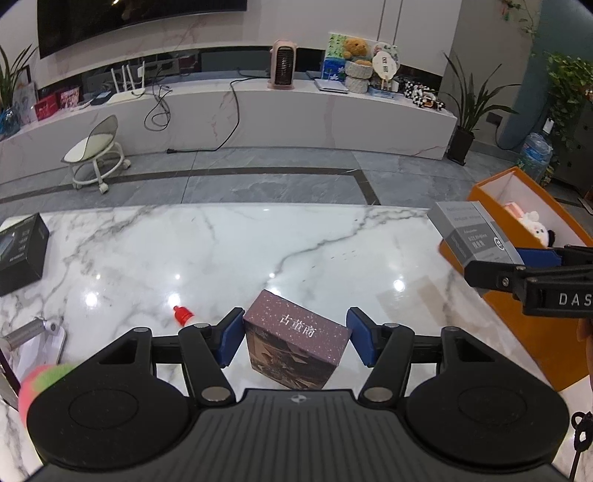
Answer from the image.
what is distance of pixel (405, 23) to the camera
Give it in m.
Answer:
1.07
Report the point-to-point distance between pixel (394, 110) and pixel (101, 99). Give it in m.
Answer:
1.55
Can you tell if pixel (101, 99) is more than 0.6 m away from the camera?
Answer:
yes
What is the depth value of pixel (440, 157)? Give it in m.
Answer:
1.50
